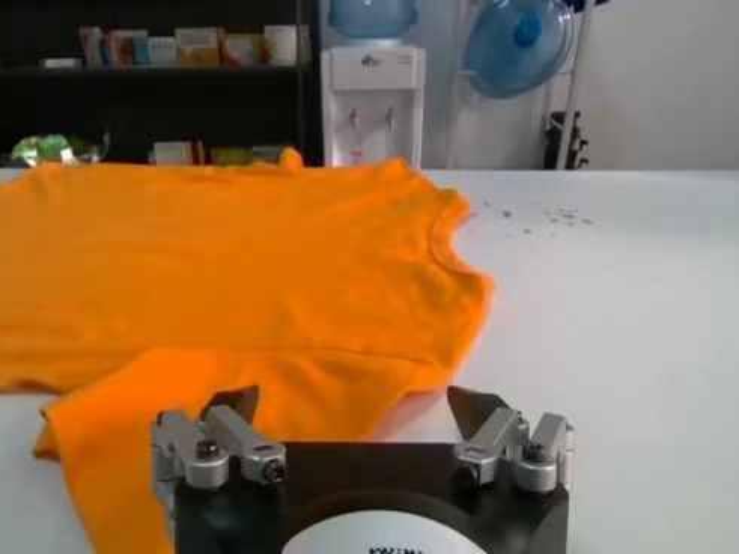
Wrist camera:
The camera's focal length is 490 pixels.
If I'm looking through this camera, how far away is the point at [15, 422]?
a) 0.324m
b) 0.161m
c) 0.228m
c)

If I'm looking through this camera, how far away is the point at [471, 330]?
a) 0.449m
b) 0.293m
b)

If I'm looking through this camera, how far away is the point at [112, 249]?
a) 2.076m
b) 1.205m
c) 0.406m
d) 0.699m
c)

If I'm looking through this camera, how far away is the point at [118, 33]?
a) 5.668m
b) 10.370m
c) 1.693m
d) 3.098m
c)

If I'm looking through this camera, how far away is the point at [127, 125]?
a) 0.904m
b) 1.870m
b)

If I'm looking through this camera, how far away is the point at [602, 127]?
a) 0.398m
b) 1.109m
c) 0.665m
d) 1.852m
d)

